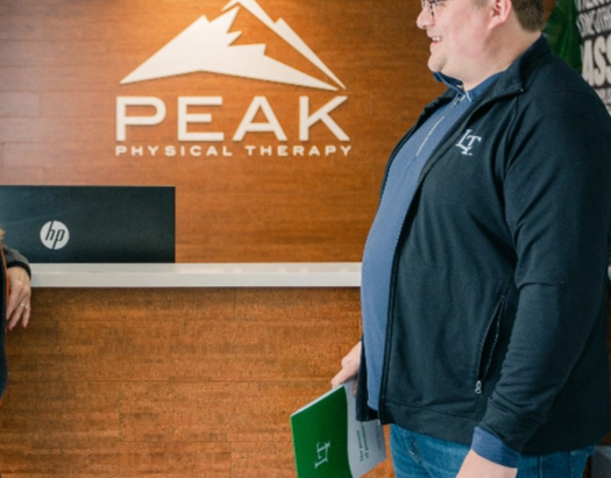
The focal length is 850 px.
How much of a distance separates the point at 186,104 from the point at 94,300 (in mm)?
4058

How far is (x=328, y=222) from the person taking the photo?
6.09 m

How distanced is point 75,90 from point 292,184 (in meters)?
1.68

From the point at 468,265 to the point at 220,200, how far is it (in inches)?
184

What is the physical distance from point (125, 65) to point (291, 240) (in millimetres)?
1710

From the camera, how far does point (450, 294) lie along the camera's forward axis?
1424 mm

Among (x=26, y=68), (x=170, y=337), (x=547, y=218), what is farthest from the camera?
(x=26, y=68)

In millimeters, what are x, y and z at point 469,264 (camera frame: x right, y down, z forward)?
(258, 40, 1407)

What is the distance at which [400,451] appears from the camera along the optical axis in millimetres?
1632

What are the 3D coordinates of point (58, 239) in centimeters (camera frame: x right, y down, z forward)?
(-66, 0, 220)

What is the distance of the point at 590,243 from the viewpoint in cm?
132

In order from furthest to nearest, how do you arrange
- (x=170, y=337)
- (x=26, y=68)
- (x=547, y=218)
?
1. (x=26, y=68)
2. (x=170, y=337)
3. (x=547, y=218)

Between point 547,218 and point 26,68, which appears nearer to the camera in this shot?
point 547,218

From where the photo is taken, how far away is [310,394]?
6.92ft

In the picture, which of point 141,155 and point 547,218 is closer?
point 547,218

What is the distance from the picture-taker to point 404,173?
158cm

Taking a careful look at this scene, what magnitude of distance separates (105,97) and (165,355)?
13.7 ft

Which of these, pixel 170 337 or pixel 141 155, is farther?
pixel 141 155

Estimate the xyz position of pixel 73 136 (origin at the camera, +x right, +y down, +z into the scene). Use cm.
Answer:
(-164, -73, 587)

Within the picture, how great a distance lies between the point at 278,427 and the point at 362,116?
4.20 meters

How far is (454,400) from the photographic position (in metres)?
1.44

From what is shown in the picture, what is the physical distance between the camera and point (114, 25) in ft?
19.1

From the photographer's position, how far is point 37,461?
204cm
